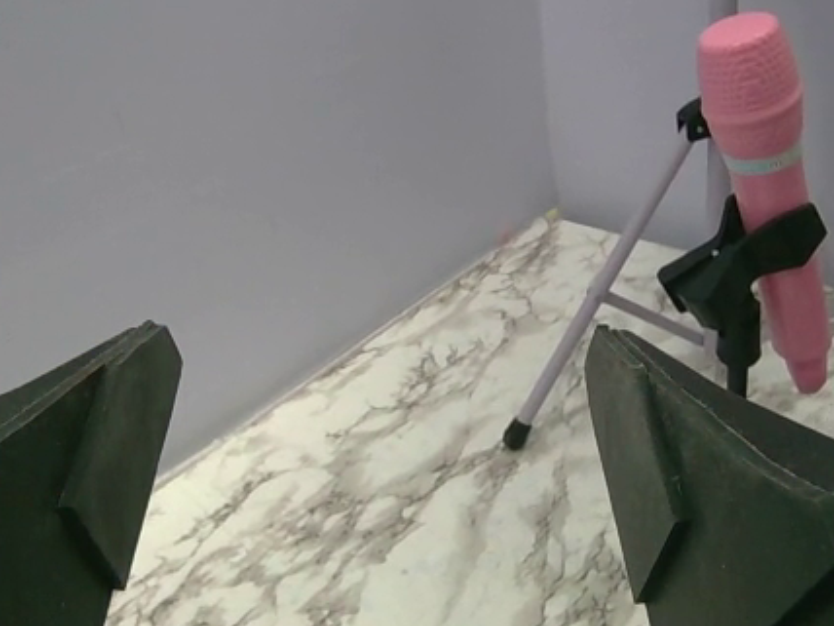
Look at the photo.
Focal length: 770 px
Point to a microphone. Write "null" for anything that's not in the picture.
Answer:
(x=764, y=194)
